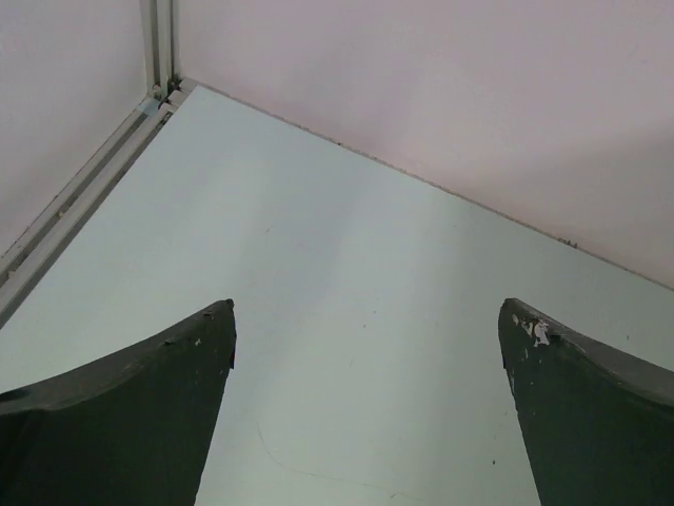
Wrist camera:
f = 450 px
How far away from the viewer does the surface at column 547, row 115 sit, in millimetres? 517 millimetres
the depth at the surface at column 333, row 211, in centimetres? 56.2 centimetres
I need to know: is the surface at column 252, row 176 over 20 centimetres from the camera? yes
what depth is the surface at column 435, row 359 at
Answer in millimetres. 491 millimetres
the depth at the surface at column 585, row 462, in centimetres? 8.6 centimetres
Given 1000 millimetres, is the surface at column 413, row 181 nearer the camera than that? yes
